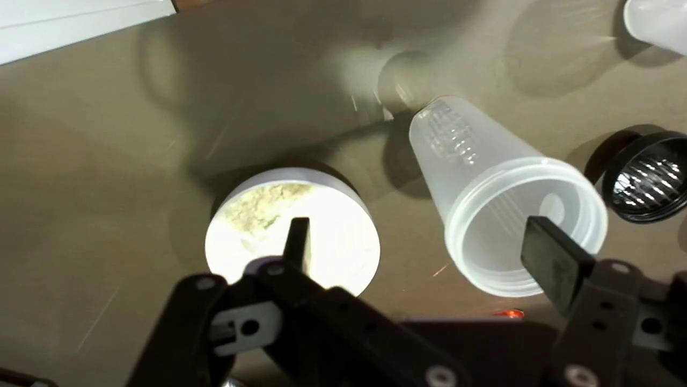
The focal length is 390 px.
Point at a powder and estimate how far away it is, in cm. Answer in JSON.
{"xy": [262, 207], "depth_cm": 35.8}
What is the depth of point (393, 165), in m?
0.409
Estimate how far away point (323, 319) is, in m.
0.088
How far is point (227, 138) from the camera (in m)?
0.384
